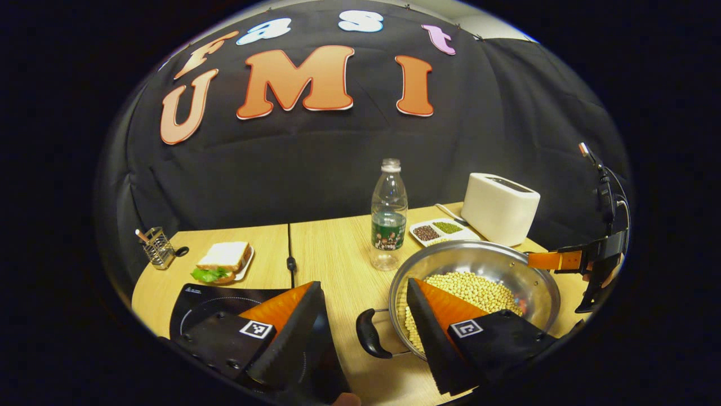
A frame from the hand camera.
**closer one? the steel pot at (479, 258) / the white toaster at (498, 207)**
steel pot

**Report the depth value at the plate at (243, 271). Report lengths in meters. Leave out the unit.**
0.289

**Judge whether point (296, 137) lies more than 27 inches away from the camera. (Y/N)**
N

